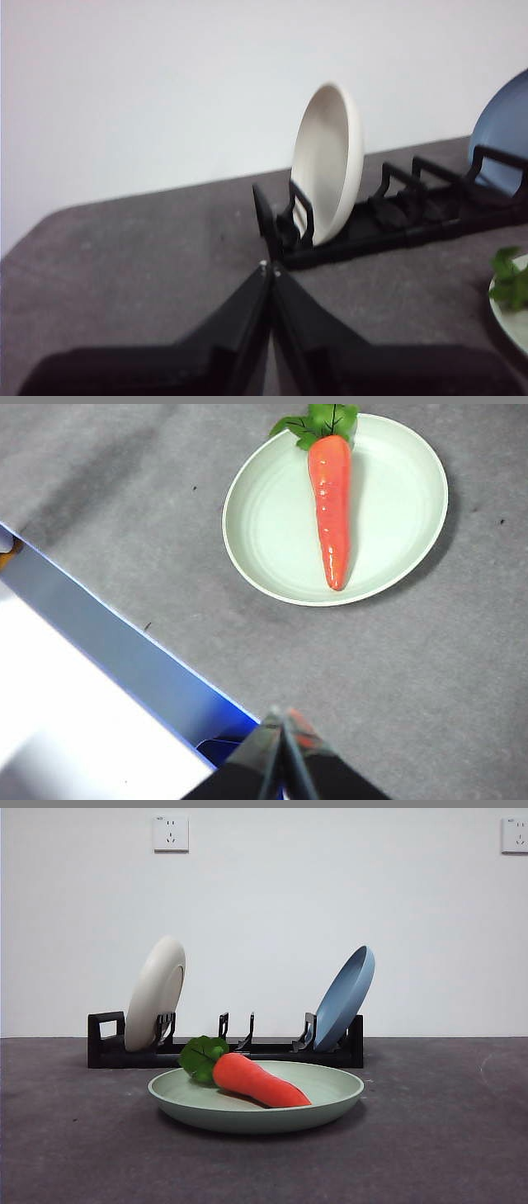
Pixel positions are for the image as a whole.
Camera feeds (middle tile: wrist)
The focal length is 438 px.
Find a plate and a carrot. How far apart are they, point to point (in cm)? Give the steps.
Plate: pixel (394, 512), depth ≈ 39.5 cm
Carrot: pixel (330, 506), depth ≈ 37.7 cm
Offset across the image ≈ 6.0 cm
Depth offset = 39.5 - 37.7 = 1.8 cm
Total distance = √(offset across the image² + depth offset²) = √(6.0² + 1.8²) = 6.3 cm
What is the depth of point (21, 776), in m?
0.395
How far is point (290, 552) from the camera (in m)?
0.409
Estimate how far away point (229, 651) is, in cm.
39.2
